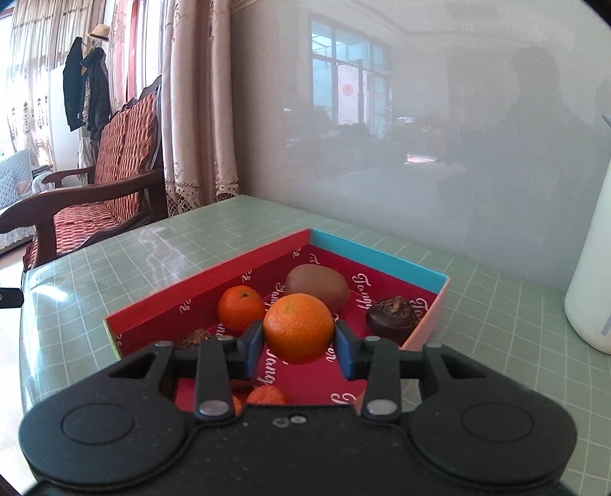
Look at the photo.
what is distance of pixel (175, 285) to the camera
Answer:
21.6 centimetres.
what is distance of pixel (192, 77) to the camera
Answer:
55.0 centimetres.
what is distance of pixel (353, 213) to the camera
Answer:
51.8 centimetres.
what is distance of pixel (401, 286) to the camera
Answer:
26.1 centimetres.
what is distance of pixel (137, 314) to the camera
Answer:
19.3 centimetres.
